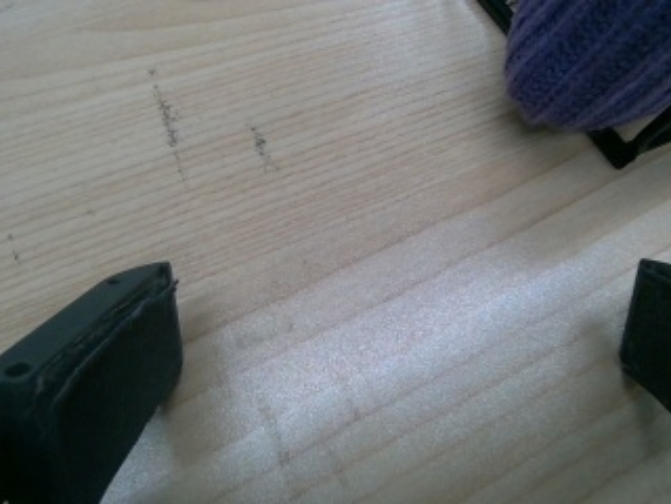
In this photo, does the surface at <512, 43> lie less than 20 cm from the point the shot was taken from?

yes

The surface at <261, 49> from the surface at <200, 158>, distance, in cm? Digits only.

4.1

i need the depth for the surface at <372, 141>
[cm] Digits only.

12.2

